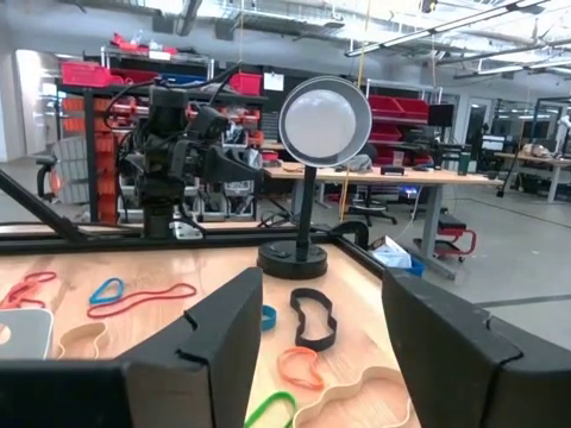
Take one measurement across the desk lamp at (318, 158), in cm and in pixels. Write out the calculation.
Physical size ≈ 31.7 cm
Edges: (300, 278), (332, 76)
Apparent size = sqrt((332 - 300)^2 + (278 - 76)^2) = 205 px
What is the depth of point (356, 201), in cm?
358.2
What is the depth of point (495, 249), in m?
3.43
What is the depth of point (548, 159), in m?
4.79
